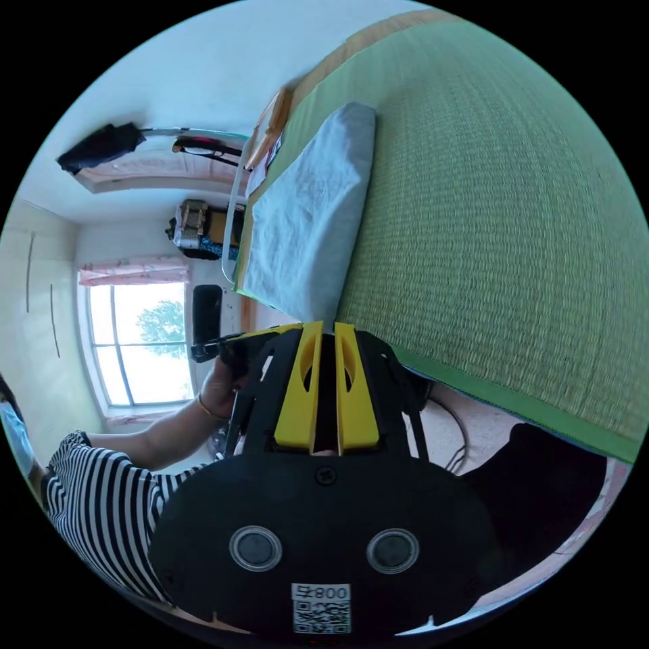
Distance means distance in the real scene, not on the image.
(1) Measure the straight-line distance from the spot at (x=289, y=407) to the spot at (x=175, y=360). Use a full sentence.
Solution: Going straight from the spot at (x=289, y=407) to the spot at (x=175, y=360) covers 184.6 inches.
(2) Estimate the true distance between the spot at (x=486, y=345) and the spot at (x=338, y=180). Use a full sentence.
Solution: The vector from the spot at (x=486, y=345) to the spot at (x=338, y=180) has a length of 12.8 inches.
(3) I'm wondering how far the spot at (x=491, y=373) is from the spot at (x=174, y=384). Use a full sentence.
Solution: From the spot at (x=174, y=384) to the spot at (x=491, y=373) it is 200.9 inches.
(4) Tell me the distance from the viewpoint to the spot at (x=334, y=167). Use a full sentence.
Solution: The range from the camera to the spot at (x=334, y=167) is 10.4 inches.
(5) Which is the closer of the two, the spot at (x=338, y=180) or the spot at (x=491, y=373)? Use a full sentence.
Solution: In the depth comparison of the spot at (x=338, y=180) and the spot at (x=491, y=373), the closer one is the spot at (x=491, y=373).
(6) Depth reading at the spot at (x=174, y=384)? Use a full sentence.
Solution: Seen from the camera, the spot at (x=174, y=384) lies at a depth of 135.3 inches.
